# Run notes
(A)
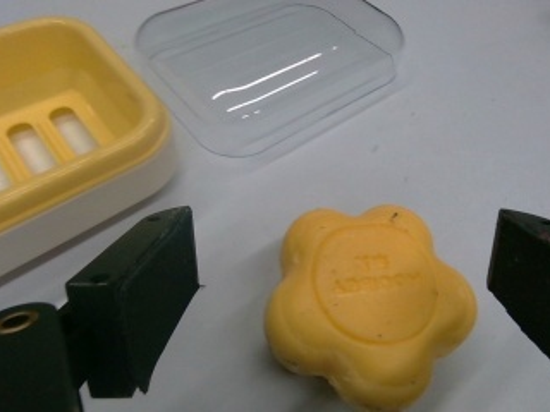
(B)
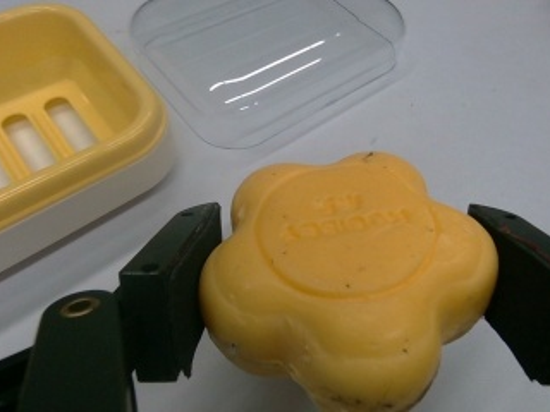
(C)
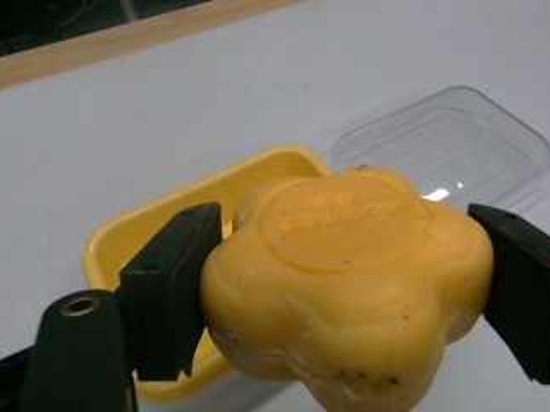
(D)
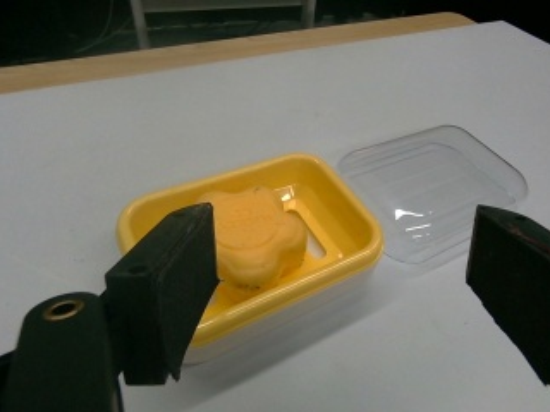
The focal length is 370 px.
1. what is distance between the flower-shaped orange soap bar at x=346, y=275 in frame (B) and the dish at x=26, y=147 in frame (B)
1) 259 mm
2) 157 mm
2) 157 mm
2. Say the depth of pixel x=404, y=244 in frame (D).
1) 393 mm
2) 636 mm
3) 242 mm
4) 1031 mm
3) 242 mm
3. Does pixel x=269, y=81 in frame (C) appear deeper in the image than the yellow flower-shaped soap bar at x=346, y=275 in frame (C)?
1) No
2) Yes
2) Yes
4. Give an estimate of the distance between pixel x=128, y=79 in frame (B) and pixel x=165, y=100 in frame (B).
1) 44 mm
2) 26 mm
1) 44 mm
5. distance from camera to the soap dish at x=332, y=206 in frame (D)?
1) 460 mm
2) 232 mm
2) 232 mm
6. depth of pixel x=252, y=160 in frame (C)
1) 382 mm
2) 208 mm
2) 208 mm
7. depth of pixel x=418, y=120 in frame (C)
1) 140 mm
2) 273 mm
2) 273 mm
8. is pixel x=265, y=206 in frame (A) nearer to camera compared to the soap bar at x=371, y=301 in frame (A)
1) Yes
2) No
2) No
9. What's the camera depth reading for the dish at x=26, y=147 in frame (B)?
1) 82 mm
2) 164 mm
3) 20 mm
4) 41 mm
2) 164 mm
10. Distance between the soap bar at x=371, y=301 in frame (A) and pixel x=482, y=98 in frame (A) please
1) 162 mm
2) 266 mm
1) 162 mm
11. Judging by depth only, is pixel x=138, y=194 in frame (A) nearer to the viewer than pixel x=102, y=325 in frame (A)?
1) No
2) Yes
1) No
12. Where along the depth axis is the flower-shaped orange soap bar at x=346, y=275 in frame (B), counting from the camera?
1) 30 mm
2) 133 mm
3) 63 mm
3) 63 mm
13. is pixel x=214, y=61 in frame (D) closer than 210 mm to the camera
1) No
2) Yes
1) No
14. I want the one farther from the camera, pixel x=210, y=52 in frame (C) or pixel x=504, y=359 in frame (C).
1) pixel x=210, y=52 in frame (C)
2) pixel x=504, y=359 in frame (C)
1) pixel x=210, y=52 in frame (C)
